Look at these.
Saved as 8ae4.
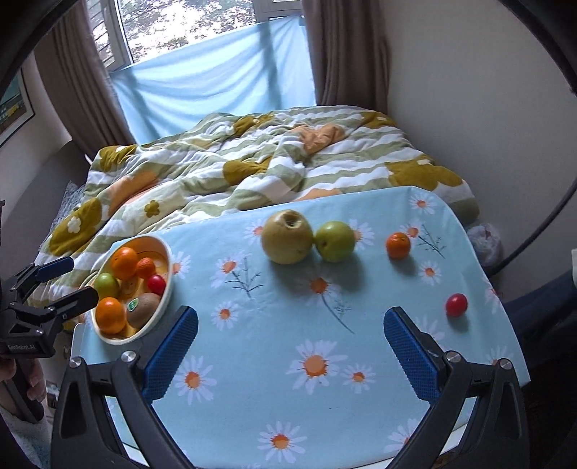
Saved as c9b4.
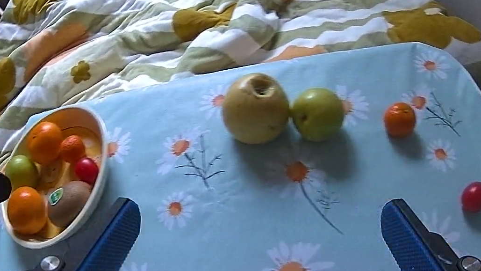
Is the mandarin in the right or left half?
Right
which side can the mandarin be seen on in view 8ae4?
Right
